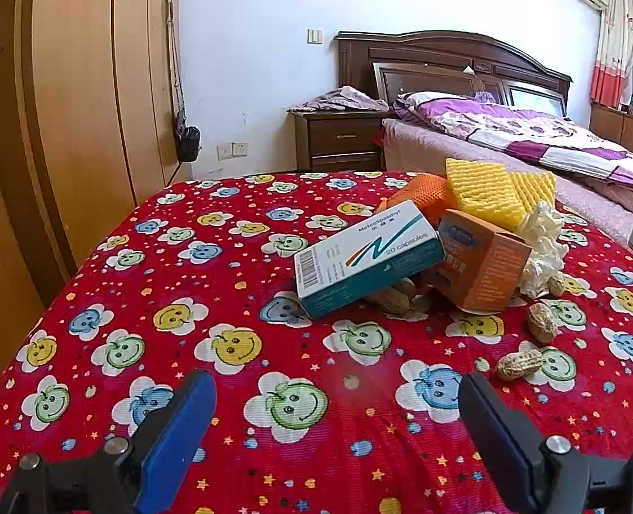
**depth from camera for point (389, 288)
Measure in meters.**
0.211 m

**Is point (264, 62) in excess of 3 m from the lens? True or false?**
False

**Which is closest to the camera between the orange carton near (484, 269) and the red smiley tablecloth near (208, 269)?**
The orange carton

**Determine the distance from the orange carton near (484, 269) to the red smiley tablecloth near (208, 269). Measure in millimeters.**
198 mm

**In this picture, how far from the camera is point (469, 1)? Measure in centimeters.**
176.2 cm

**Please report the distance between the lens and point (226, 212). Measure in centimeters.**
37.0 cm

